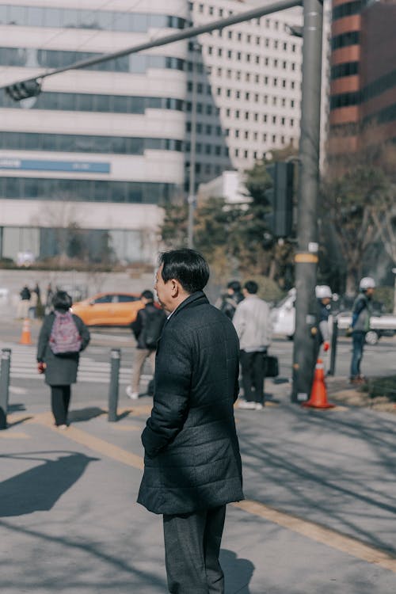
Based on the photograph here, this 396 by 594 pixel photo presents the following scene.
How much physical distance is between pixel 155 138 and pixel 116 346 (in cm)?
5425

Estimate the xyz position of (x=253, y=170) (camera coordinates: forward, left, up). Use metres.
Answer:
(52.84, -3.05, 6.89)

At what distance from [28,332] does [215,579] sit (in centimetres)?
2256

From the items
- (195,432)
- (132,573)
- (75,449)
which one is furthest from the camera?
(75,449)

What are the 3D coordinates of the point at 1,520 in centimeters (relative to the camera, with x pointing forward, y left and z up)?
(681, 138, -157)

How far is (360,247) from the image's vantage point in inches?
1829

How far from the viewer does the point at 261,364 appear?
13.2 m

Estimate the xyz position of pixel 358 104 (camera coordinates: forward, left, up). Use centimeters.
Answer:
(5300, -878, 1051)

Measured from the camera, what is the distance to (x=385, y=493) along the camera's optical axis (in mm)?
8094

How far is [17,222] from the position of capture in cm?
7881

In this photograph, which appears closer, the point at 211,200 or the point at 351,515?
the point at 351,515

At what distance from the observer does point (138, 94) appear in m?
78.4

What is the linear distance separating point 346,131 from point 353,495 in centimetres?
4138

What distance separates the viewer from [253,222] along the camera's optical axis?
52062mm

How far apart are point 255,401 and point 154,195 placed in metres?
67.4

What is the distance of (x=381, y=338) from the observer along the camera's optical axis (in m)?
34.4

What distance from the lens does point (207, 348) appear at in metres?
4.09

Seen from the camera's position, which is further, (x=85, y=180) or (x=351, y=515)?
(x=85, y=180)

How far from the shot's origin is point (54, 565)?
227 inches

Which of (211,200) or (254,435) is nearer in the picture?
(254,435)

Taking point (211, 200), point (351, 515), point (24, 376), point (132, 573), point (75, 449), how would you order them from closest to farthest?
point (132, 573)
point (351, 515)
point (75, 449)
point (24, 376)
point (211, 200)

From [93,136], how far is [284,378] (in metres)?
62.6

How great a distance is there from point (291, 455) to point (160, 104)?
71346mm
